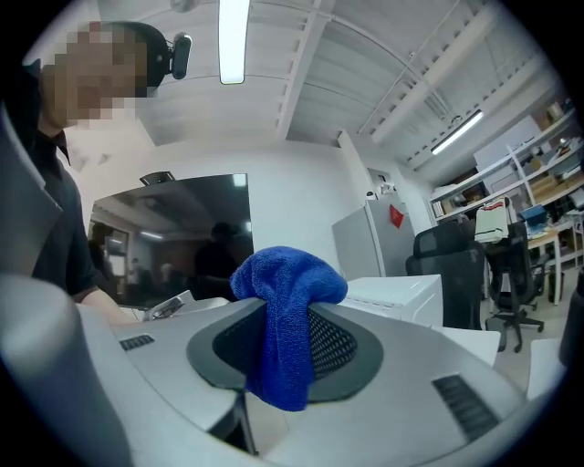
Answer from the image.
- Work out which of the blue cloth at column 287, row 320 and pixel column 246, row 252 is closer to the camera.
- the blue cloth at column 287, row 320
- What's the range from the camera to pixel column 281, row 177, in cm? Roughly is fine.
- 142 centimetres
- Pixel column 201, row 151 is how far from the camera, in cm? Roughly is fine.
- 127 centimetres
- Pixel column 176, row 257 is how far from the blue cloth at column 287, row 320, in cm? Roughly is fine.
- 73 centimetres
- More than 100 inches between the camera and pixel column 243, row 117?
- no
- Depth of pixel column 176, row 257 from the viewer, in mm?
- 560 millimetres
